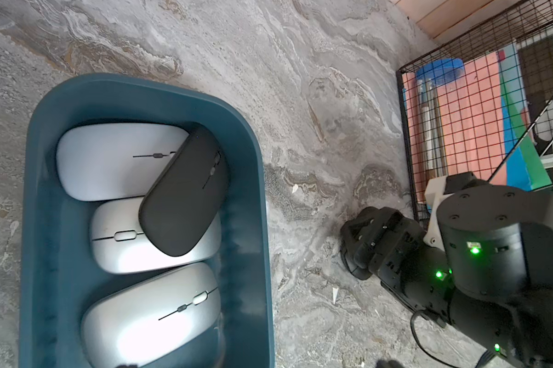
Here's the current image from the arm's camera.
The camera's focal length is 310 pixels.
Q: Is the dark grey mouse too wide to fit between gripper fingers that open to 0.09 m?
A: No
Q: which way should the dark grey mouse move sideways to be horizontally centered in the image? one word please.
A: Right
